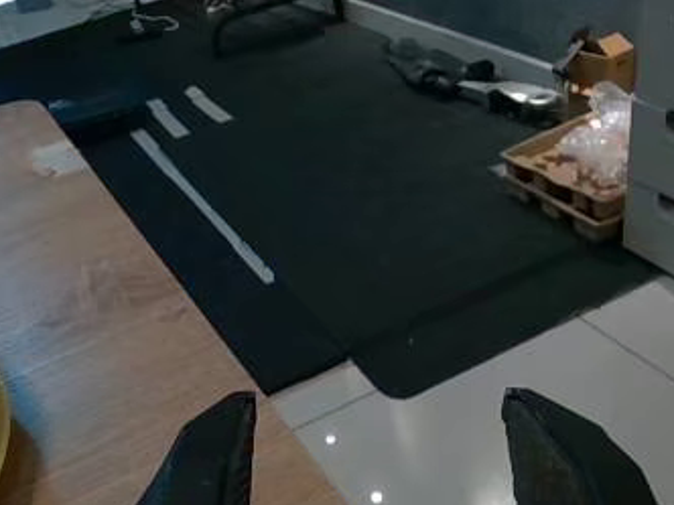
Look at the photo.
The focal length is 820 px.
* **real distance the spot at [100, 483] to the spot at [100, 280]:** 12 centimetres
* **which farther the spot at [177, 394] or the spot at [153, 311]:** the spot at [153, 311]
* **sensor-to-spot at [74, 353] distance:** 30 centimetres
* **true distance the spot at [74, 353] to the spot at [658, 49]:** 113 centimetres
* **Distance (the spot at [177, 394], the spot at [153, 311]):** 6 centimetres
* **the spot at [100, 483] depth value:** 24 centimetres
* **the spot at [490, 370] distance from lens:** 125 centimetres
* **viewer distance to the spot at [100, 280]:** 35 centimetres
